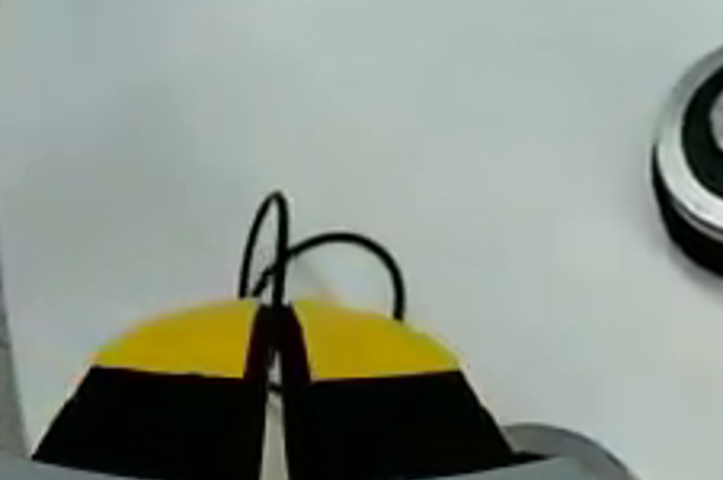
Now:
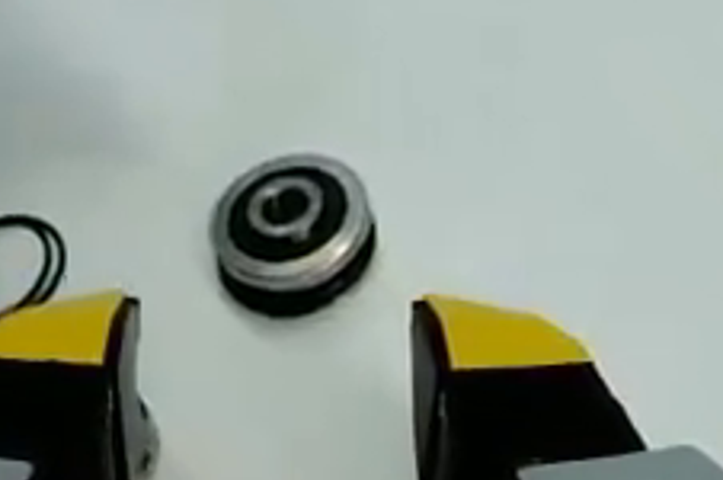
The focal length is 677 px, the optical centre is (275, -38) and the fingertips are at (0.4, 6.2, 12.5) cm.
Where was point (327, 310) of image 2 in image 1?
out of view
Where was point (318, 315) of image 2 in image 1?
out of view
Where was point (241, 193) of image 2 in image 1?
[693, 99]
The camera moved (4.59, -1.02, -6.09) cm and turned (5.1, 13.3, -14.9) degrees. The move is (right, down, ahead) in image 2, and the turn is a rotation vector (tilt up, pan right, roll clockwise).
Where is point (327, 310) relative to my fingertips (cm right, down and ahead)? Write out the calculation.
In image 1: out of view, so can't triangulate
Depth ≈ 15.5 cm
Right of the camera ≈ 1.3 cm
Down from the camera ≈ 8.8 cm
Offset = (right, down, depth) - fingertips = (1.3, 8.8, 15.5) - (0.4, 6.2, 12.5) = (0.9, 2.6, 3.0) cm
Between the fingers? no
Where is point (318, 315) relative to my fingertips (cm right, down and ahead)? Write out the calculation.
In image 1: out of view, so can't triangulate
Depth ≈ 15.4 cm
Right of the camera ≈ 1.1 cm
Down from the camera ≈ 8.9 cm
Offset = (right, down, depth) - fingertips = (1.1, 8.9, 15.4) - (0.4, 6.2, 12.5) = (0.7, 2.7, 2.9) cm
Between the fingers? no
